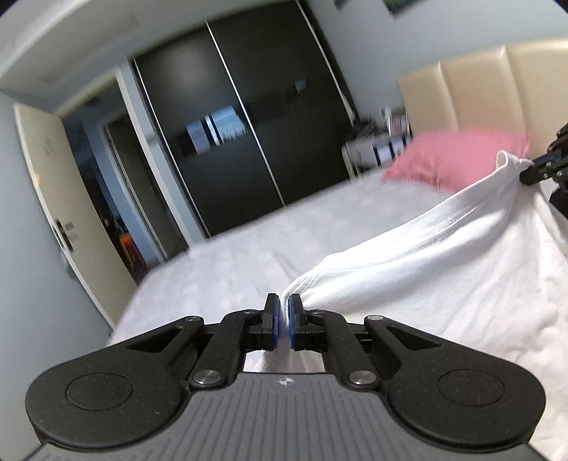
- Point to any wardrobe doors, then give the depth in centimetres.
= (x=248, y=142), 192cm
- Point to a bed, then give the depth in centimetres.
= (x=248, y=255), 102cm
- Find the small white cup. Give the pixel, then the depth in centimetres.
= Small white cup not found
- Which one is less deep in the scene, pixel (x=210, y=120) or pixel (x=337, y=275)?
= pixel (x=337, y=275)
- Where in the image can you see the headboard?
= (x=472, y=95)
